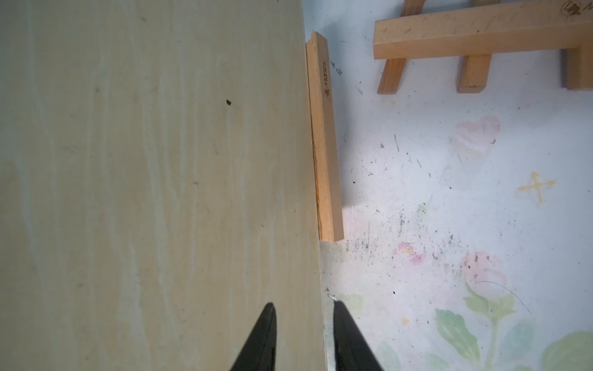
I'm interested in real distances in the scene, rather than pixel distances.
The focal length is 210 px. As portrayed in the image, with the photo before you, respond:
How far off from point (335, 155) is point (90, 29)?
18.3 cm

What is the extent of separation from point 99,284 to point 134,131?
0.244ft

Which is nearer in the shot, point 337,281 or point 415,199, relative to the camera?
point 415,199

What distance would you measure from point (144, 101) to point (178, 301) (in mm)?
110

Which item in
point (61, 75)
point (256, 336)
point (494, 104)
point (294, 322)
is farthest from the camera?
point (494, 104)

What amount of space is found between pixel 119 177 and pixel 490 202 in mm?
299

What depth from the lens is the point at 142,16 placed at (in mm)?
120

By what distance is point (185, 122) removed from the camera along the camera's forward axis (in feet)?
0.434

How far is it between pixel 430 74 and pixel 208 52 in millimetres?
222

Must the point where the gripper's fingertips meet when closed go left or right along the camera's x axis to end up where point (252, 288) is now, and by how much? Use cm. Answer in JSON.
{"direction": "left", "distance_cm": 3.5}

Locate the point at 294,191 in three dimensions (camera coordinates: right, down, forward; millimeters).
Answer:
(-4, 0, 194)

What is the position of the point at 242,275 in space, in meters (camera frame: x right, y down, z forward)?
(-0.040, 0.057, 0.152)

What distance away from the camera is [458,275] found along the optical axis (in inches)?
8.36

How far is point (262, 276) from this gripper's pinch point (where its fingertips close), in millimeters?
75

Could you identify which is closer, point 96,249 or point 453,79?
point 96,249

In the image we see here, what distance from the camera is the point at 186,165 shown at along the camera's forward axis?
131 millimetres

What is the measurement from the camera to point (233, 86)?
0.158 m

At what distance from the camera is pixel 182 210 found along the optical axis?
12.8 centimetres

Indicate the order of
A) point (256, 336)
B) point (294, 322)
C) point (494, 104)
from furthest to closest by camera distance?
point (494, 104)
point (294, 322)
point (256, 336)

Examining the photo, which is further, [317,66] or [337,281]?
[337,281]

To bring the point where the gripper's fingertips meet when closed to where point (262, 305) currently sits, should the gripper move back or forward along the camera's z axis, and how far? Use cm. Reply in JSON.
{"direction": "forward", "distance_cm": 6.6}

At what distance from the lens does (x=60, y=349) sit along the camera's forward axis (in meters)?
0.090

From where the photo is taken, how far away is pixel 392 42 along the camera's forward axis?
0.198 metres

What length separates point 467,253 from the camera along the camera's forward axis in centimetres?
21.0

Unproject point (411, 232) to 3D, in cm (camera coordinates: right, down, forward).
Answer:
(12.4, 4.2, 22.8)

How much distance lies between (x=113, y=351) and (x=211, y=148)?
113mm

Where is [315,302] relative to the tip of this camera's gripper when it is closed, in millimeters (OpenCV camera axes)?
(16, 50, 106)
